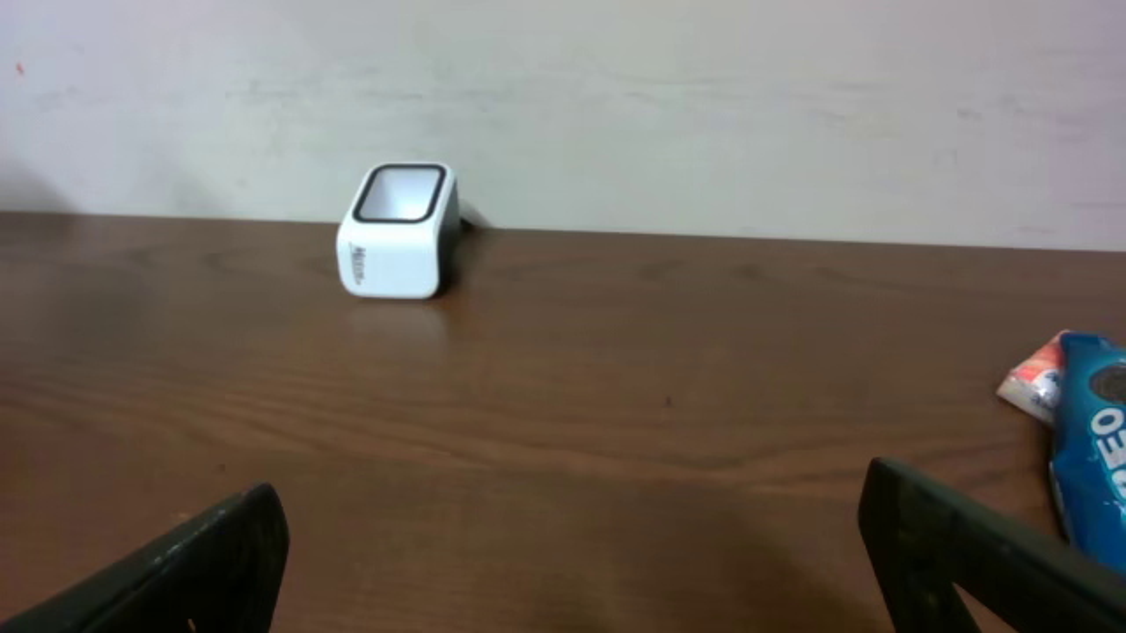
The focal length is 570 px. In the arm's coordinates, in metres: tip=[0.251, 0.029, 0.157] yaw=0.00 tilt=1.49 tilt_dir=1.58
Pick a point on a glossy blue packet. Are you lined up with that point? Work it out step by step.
Glossy blue packet: pixel (1088, 463)
Spot straight below the gripper: below the image
Offset right in the image: about 0.267 m
Offset up in the image: about 0.152 m
Image right, in the arm's axes = (cos(yaw), sin(yaw)) = (cos(0.00), sin(0.00)) = (1.000, 0.000)
Image up, in the arm's axes = (-sin(yaw), cos(yaw)) = (0.000, 1.000)
Move = offset right * image right + offset up * image up = 0.267 * (1.000, 0.000) + 0.152 * (0.000, 1.000) = (0.267, 0.152) m
Target = tip + move = (0.251, 0.029) + (0.267, 0.152) = (0.518, 0.181) m
Length of the move = sqrt(0.267^2 + 0.152^2) = 0.307 m
Lined up (within 0.02 m)? 0.307 >= 0.02, so no
